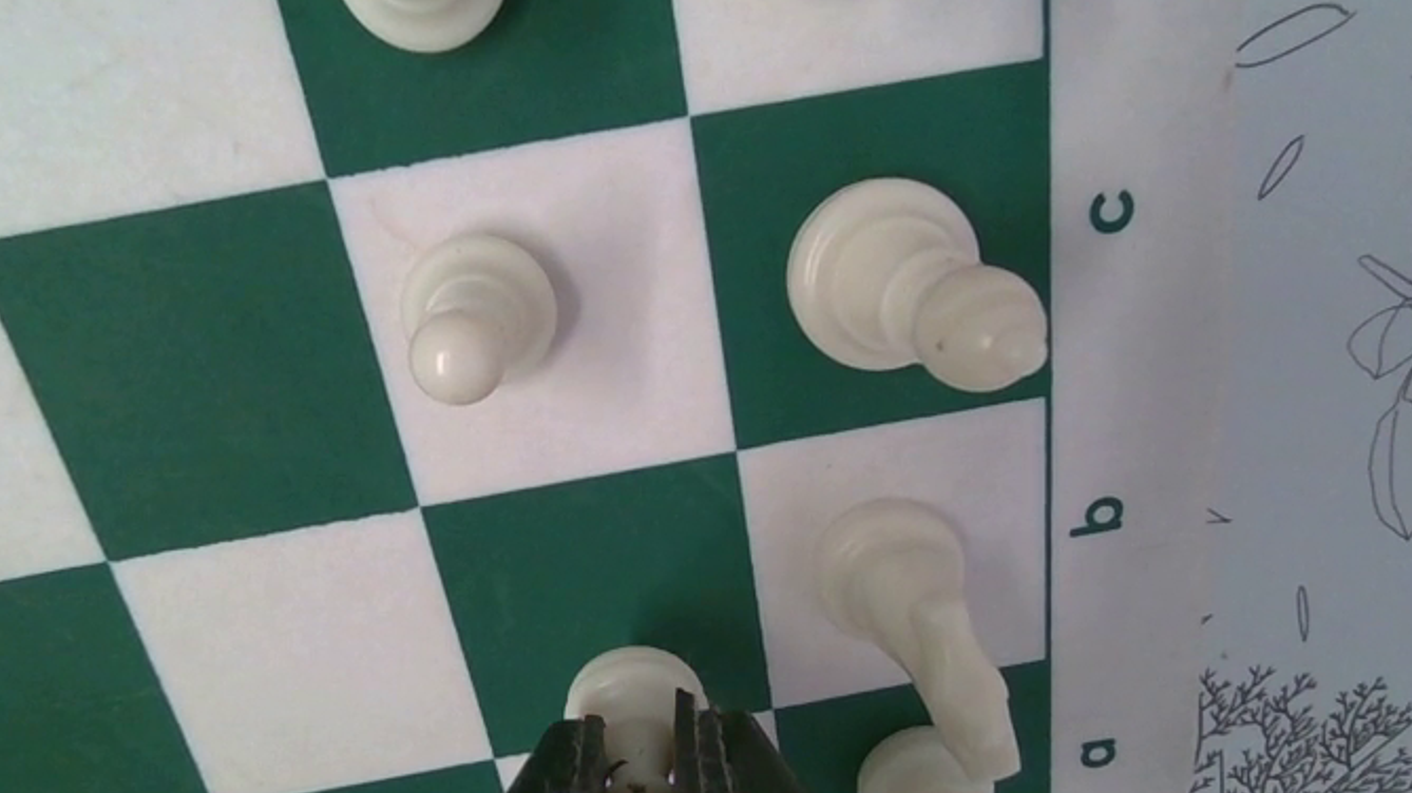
the green square near (182, 319) est. width: 0.04 m
